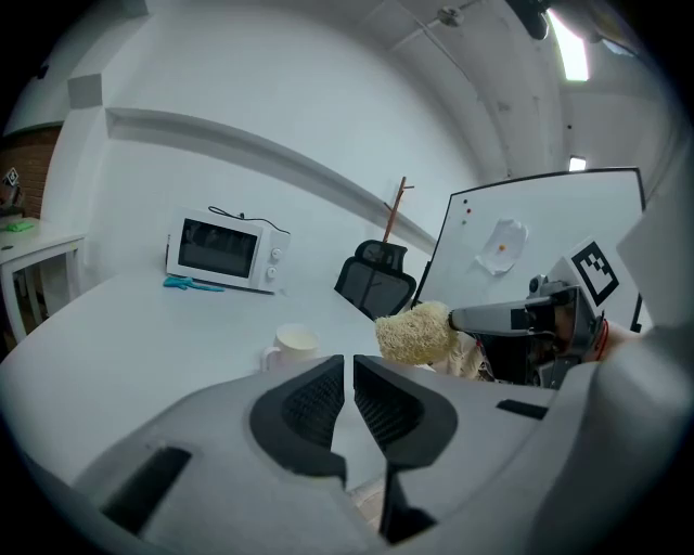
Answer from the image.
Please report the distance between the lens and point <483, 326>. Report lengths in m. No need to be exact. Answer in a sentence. The camera is separated from point <483, 326> by 0.12 metres.
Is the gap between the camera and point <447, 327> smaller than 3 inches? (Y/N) N
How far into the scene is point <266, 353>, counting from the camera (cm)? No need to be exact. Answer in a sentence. From where the picture was taken, point <266, 353> is about 25 centimetres away.
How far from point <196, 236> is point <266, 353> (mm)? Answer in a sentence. The real-world distance between point <266, 353> and point <196, 236> is approximately 486 millimetres.
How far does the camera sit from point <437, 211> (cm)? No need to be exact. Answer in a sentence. The z-distance from the camera to point <437, 211> is 147 centimetres.
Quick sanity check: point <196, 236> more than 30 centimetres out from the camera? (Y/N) Y
